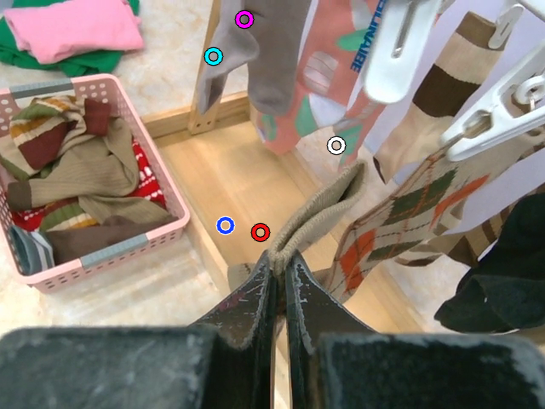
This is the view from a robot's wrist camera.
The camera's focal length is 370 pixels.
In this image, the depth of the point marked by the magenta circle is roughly 14.8 inches.
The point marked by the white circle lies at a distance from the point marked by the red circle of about 10.6 inches.
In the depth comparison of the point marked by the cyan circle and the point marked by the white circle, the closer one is the point marked by the cyan circle.
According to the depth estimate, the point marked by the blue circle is 24.0 inches from the camera.
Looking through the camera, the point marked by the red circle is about 24.3 inches away.
